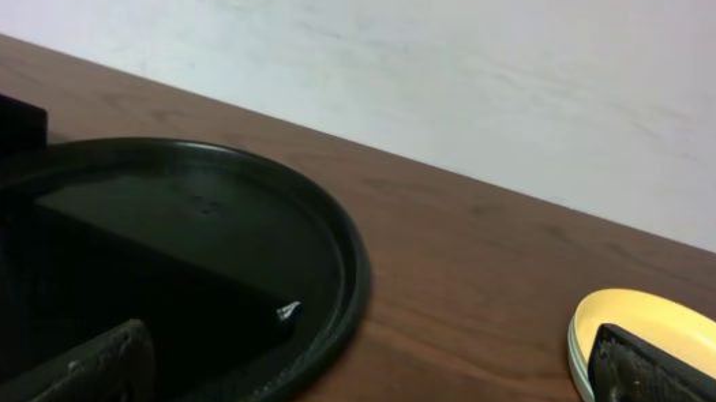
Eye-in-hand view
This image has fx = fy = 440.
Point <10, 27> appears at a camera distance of 81 cm.
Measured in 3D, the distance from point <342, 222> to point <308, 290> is 9 cm.
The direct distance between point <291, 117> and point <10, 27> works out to 57 cm.
